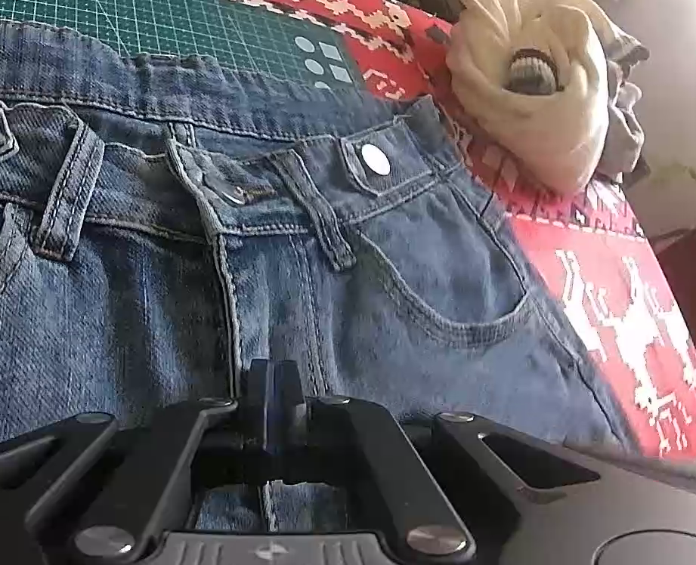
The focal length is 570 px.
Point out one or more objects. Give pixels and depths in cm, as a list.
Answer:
- red patterned blanket (628, 316): 39.2 cm
- green cutting mat (91, 3): 22.2 cm

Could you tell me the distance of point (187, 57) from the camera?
0.740 ft

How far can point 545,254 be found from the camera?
13.93 inches

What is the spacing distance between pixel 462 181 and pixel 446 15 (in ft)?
5.215

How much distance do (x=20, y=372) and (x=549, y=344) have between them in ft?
0.826

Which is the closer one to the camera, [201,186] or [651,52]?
[201,186]

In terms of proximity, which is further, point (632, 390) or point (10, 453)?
point (632, 390)

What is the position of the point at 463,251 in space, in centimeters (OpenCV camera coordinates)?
(5.7, -1.5, 27.5)

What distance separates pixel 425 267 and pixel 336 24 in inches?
7.84

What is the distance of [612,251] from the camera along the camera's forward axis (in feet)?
1.414

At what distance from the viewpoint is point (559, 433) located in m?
0.255

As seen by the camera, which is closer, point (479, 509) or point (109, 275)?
point (479, 509)

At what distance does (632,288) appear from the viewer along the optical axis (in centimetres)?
42.4

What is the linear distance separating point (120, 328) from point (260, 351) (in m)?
0.042

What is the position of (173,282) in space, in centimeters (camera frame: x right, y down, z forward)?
(-5.3, 0.0, 16.7)

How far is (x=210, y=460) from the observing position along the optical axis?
0.094m

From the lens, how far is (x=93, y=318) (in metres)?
0.149

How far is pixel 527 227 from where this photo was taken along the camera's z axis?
35.7 cm
